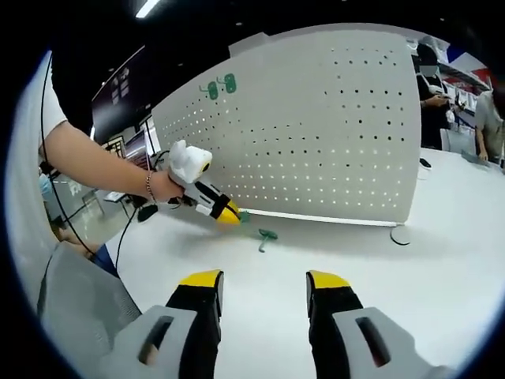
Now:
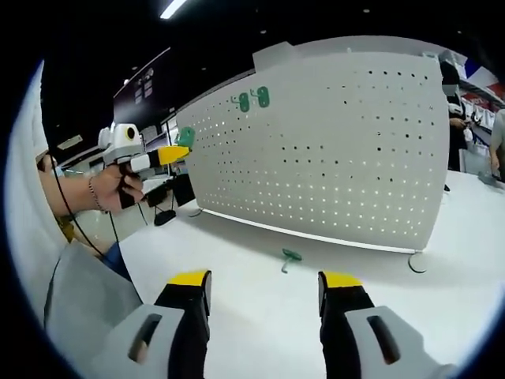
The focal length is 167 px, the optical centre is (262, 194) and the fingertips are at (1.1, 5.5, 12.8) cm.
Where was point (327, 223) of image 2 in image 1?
[302, 200]
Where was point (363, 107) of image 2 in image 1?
[333, 87]
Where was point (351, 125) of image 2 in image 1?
[321, 104]
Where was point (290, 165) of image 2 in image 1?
[261, 146]
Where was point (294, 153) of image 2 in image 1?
[265, 134]
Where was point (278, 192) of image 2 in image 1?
[251, 173]
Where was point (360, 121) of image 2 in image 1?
[331, 101]
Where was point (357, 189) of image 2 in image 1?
[329, 163]
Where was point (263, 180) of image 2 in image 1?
[236, 163]
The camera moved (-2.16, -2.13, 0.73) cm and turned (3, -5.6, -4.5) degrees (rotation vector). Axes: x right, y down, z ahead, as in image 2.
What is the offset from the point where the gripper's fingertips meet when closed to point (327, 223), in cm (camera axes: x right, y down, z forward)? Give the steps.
Match in image 1: (302, 200)
Lens distortion: too large to triangulate
Depth ≈ 32.8 cm
Right of the camera ≈ 13.8 cm
Down from the camera ≈ 6.1 cm
From the fingertips = (right, down, depth) - fingertips = (13.8, 6.1, 32.8) - (1.1, 5.5, 12.8) = (12.7, 0.6, 20.0) cm
Would closing now pinch that exact spot? no
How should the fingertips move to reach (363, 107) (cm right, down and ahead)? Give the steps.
Match in image 1: (333, 87)
Lens distortion: too large to triangulate
Depth ≈ 20.4 cm
Right of the camera ≈ 16.1 cm
Down from the camera ≈ -13.7 cm
From the fingertips = (right, down, depth) - fingertips = (16.1, -13.7, 20.4) - (1.1, 5.5, 12.8) = (15.0, -19.2, 7.6) cm
Would closing now pinch that exact spot? no
